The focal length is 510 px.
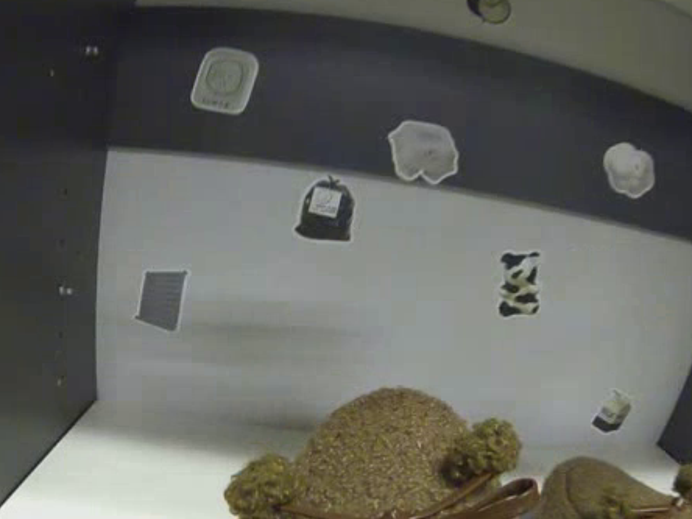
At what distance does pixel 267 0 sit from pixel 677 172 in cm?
37.5

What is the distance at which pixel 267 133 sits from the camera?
0.35 m

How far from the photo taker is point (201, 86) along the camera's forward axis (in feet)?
1.11

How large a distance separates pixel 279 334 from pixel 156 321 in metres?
0.10

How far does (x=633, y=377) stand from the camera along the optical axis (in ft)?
1.33

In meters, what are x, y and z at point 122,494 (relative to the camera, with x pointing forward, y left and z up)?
(0.259, 0.139, -0.168)

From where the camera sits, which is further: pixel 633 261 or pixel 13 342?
pixel 633 261

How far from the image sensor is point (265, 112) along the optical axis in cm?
34.5

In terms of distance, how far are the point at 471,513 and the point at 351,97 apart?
314mm

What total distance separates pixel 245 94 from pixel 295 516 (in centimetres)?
31.5

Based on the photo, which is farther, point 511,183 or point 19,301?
point 511,183

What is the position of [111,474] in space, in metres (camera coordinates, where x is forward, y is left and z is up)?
(0.278, 0.155, -0.163)

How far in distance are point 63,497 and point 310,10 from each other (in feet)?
1.37

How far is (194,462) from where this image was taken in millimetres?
317

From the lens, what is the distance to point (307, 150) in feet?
1.16

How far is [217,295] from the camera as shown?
1.216ft

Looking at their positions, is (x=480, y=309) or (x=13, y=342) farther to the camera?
(x=480, y=309)

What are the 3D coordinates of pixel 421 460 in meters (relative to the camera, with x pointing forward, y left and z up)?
(0.150, -0.026, -0.074)

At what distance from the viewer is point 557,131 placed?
0.36 m

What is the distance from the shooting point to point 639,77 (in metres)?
0.35

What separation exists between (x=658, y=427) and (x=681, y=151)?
12.10 inches
